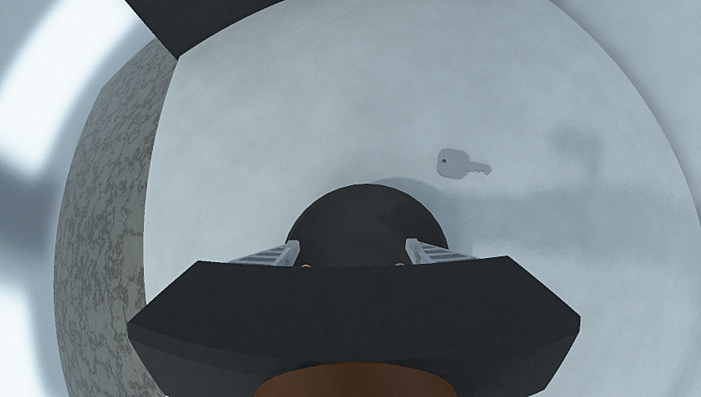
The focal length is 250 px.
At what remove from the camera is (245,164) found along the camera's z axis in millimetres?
250

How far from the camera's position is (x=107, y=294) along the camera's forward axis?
1226 millimetres

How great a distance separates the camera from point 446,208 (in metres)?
0.19

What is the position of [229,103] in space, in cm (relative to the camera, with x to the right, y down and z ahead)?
(-16.2, -12.7, 29.3)

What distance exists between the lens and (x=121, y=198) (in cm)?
150.3

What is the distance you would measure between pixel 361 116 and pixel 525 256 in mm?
199

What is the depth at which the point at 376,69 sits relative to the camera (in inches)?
10.20

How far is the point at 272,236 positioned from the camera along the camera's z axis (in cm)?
21.6

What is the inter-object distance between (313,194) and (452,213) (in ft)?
0.40

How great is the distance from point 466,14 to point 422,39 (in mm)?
107

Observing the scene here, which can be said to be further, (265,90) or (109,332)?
(109,332)

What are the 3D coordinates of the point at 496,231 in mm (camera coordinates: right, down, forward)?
(118, 27, 179)

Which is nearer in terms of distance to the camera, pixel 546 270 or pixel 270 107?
pixel 546 270

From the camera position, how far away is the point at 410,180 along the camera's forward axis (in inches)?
8.19

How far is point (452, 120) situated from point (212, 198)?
0.854 feet

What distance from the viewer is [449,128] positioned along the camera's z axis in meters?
0.22

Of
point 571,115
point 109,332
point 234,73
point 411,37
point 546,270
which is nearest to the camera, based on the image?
point 546,270

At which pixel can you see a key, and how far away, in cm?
[457,165], 20.0 cm
